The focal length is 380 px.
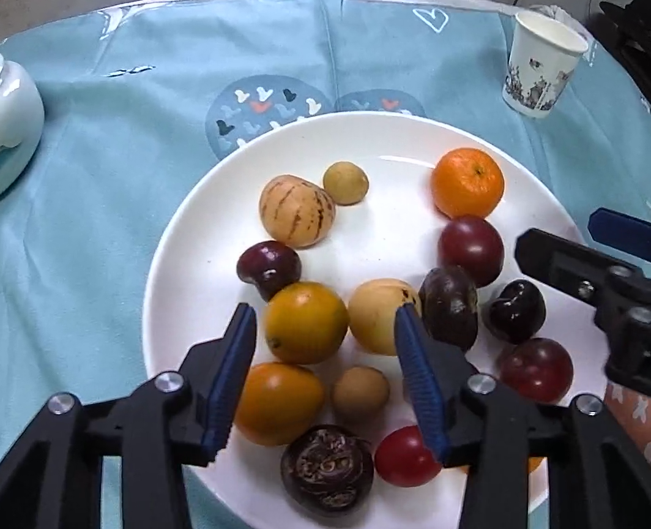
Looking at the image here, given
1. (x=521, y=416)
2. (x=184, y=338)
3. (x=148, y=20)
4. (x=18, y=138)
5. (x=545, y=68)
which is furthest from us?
(x=148, y=20)

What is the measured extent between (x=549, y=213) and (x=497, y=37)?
24.8 cm

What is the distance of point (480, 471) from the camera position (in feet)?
0.185

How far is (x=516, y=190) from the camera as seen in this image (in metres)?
0.222

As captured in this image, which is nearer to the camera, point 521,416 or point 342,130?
point 521,416

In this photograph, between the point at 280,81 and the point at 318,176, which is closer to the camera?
the point at 318,176

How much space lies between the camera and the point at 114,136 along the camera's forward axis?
0.243m

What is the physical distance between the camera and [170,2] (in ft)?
1.068

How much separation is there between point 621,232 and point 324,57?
0.872 ft

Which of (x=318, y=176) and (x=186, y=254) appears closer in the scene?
(x=186, y=254)

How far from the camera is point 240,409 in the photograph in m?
0.148

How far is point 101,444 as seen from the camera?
6.8 centimetres

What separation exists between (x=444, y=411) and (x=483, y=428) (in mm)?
11

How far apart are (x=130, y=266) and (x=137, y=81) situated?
16.7cm

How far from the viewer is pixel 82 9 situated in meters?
0.627

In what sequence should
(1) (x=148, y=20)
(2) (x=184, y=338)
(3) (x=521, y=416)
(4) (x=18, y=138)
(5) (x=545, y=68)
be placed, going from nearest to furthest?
(3) (x=521, y=416), (2) (x=184, y=338), (4) (x=18, y=138), (5) (x=545, y=68), (1) (x=148, y=20)

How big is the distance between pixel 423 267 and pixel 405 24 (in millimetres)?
272

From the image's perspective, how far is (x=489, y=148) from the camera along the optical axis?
22.4cm

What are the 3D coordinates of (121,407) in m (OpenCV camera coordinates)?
(-0.048, 0.036, 0.076)

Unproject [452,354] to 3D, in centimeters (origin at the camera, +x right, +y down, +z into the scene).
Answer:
(3.4, 2.5, 9.5)

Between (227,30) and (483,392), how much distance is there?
1.189 ft

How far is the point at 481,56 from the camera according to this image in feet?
1.022

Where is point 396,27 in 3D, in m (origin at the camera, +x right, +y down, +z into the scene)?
(0.074, -0.238, 0.322)
